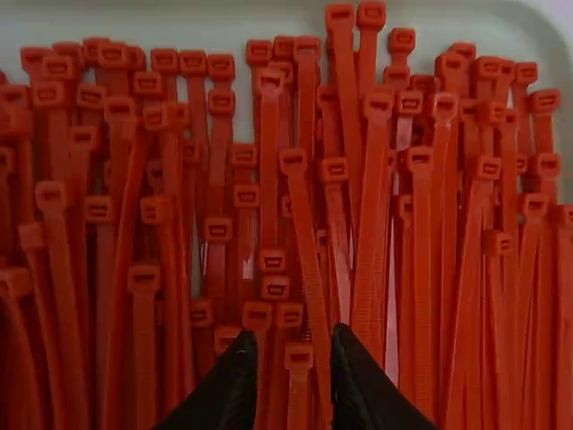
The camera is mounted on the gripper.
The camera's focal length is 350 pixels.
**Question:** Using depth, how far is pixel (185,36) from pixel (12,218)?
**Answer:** Approximately 81 mm.

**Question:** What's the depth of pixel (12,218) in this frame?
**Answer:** 105 mm, roughly.

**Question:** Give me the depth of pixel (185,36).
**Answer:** Around 121 mm.

